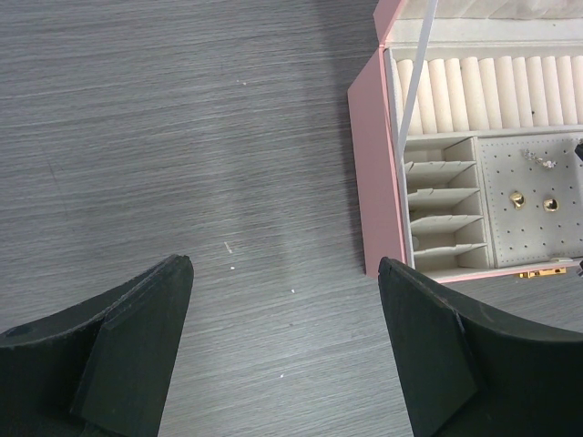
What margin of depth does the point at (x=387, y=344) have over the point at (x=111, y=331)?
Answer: Roughly 239 mm.
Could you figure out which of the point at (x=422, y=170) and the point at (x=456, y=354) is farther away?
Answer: The point at (x=422, y=170).
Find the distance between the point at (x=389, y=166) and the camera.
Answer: Roughly 251 mm.
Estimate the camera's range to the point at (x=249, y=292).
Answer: Roughly 306 mm.
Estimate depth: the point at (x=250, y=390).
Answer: Roughly 301 mm.
